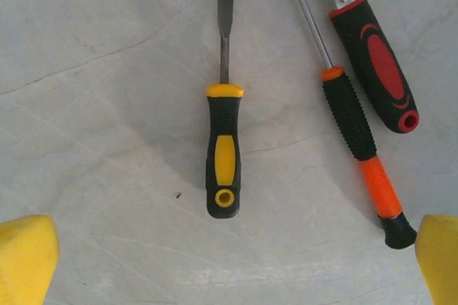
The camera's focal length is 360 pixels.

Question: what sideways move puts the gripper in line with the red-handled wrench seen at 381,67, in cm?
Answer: 6.4 centimeters right

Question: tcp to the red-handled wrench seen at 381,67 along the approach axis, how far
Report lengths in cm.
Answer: 8.0 centimeters

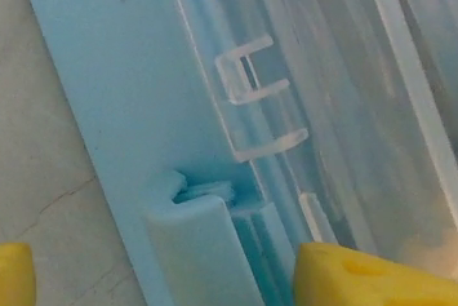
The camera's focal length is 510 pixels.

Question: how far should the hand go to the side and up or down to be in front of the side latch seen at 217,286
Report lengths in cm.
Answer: 1.0 centimeters right; 0.4 centimeters down

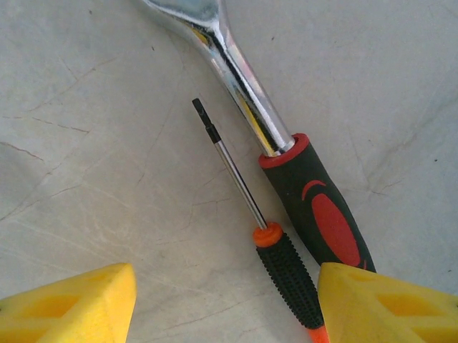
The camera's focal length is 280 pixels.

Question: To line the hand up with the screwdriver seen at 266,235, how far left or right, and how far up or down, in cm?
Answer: 1.4 centimeters right; 1.0 centimeters up

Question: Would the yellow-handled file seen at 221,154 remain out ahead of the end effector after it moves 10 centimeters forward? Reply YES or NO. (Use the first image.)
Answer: NO

